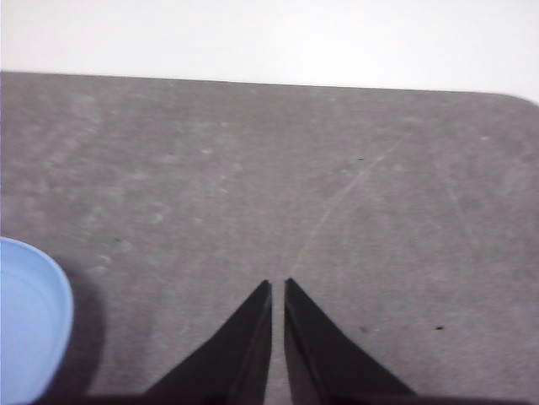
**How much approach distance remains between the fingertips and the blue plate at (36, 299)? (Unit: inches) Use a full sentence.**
Along the tool axis, the blue plate sits beyond the tool tip by 4.3 inches.

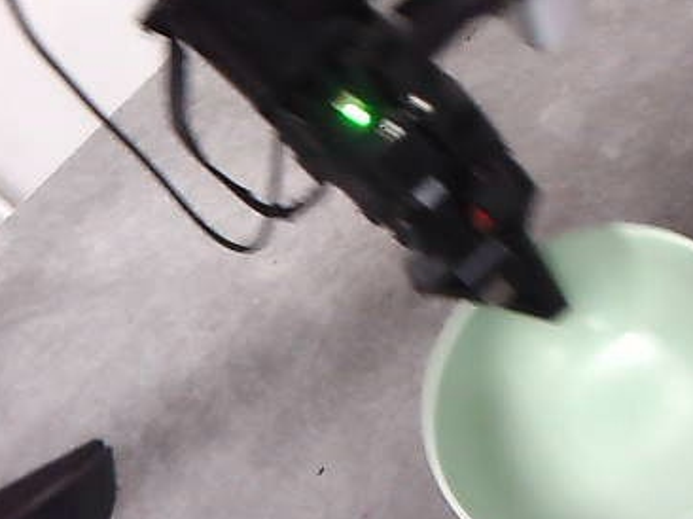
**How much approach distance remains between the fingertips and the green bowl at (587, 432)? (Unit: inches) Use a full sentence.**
Along the tool axis, the green bowl sits beyond the tool tip by 7.5 inches.

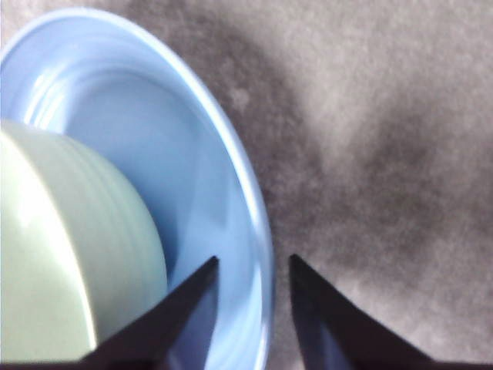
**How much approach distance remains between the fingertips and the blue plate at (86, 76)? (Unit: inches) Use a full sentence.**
Along the tool axis, the blue plate sits beyond the tool tip by 2.5 inches.

